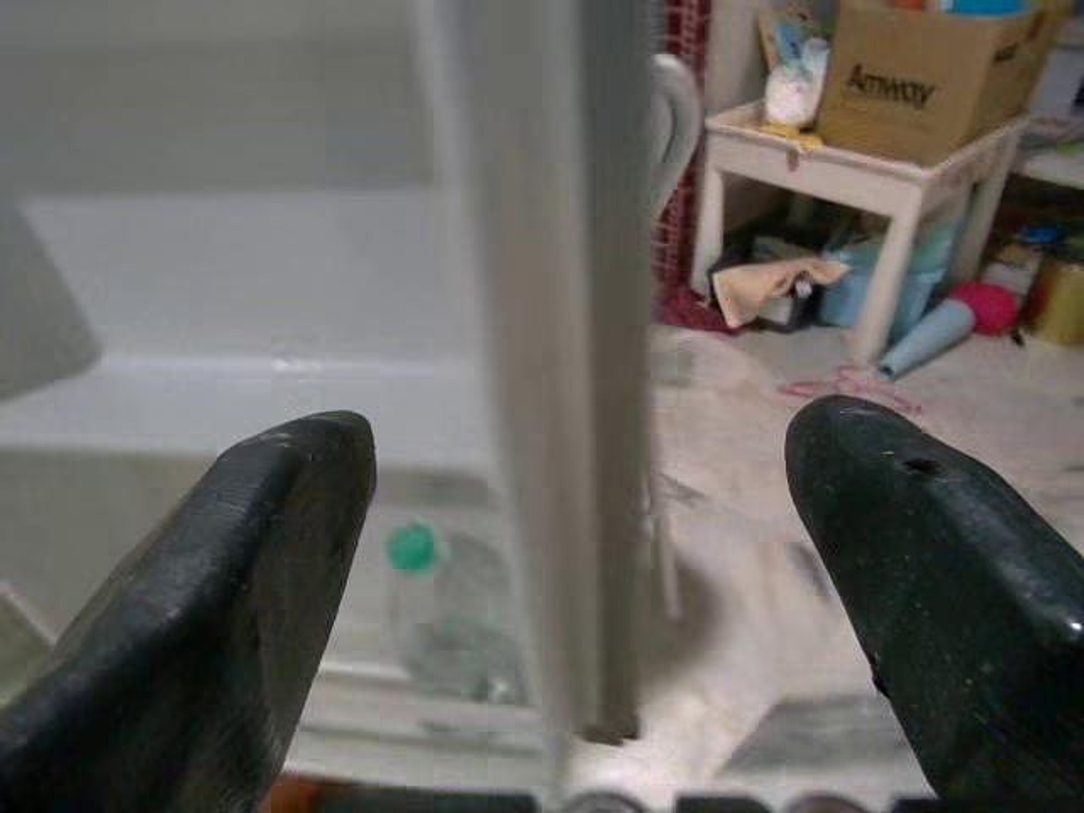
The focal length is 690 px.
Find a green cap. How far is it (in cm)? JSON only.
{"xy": [412, 542], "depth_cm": 46.1}
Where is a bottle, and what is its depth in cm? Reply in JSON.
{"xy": [449, 602], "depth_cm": 50.2}
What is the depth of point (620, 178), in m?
0.294
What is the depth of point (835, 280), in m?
1.427
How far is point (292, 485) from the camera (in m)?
0.072
